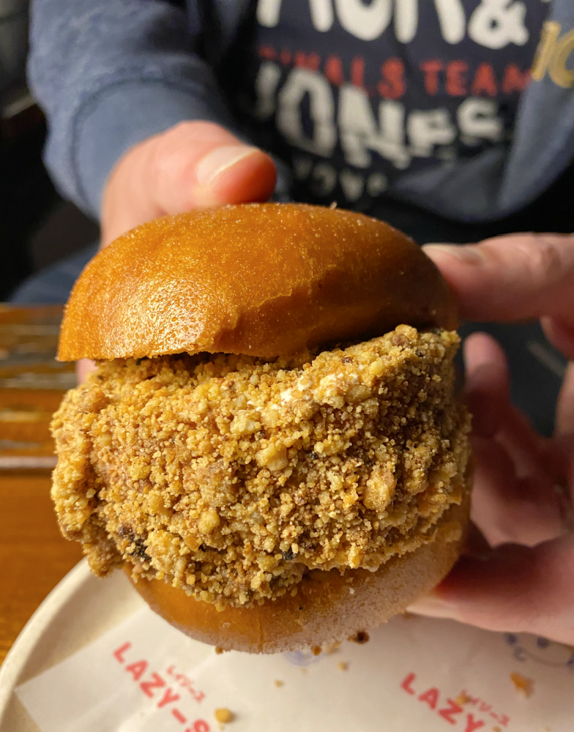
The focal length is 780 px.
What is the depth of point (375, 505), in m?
0.182
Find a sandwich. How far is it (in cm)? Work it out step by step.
Position in the image: (263, 423)
Opposite edges: (216, 211), (315, 646)
Size in the image = √((315 − 216)² + (646 − 211)²) = 446 px
Physical size ≈ 10.8 cm
Depth = focal length × physical size / size in the image = 780 × 10.8 / 446 = 18.9 cm
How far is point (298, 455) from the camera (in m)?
0.180
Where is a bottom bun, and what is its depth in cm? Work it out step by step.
Position in the image: (316, 599)
Opposite edges: (181, 631), (457, 558)
Size in the image = √((457 − 181)² + (631 − 558)²) = 285 px
Physical size ≈ 7.4 cm
Depth = focal length × physical size / size in the image = 780 × 7.4 / 285 = 20.3 cm
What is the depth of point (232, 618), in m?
0.198
